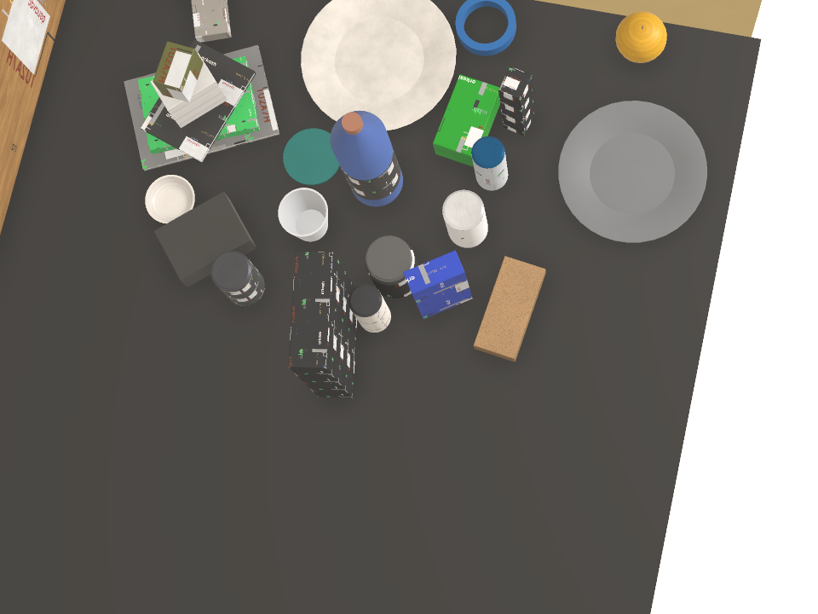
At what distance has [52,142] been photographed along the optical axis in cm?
275.2

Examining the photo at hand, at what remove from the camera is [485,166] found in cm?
252.9

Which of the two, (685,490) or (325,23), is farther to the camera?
(685,490)

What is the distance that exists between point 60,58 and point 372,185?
64.0 centimetres

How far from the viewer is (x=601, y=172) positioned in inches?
103.94

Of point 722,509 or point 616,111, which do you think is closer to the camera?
point 616,111

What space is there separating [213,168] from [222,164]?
0.017 m

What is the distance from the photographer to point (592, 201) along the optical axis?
8.620 ft

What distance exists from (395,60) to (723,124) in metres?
0.557

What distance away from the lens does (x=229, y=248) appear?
2.625 m

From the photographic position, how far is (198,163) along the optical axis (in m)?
2.718

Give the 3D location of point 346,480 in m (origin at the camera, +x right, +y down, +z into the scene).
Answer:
(-0.101, 0.278, 2.581)

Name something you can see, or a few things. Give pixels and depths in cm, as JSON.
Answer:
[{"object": "box", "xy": [438, 284], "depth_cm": 244.4}]

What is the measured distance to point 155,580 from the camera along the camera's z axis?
2579mm

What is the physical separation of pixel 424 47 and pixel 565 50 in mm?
236

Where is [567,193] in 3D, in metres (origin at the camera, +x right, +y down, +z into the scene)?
(0.258, -0.186, 2.626)

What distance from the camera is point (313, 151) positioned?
2.698 metres
